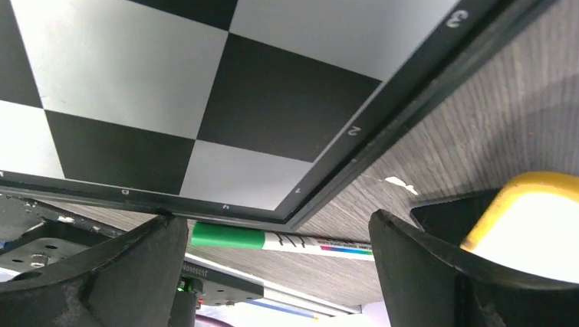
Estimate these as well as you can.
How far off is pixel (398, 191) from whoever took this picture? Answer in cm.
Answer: about 16.3 cm
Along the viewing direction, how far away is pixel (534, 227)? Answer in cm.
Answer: about 11.9 cm
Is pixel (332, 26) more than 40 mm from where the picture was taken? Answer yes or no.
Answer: yes
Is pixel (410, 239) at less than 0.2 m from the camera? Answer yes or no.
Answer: yes
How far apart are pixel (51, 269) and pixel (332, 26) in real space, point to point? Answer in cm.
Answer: about 8.5 cm
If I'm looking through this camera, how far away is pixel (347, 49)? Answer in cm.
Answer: about 6.8 cm
